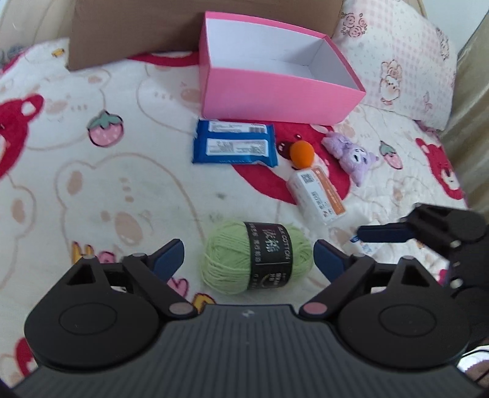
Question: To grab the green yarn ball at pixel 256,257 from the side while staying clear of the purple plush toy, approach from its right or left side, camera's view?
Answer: left

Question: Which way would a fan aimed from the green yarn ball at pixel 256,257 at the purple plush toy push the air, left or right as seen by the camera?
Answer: right

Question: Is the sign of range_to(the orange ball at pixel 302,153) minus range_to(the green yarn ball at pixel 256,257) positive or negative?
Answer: positive

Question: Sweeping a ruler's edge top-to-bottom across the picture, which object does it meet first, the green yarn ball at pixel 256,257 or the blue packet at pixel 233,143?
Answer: the blue packet

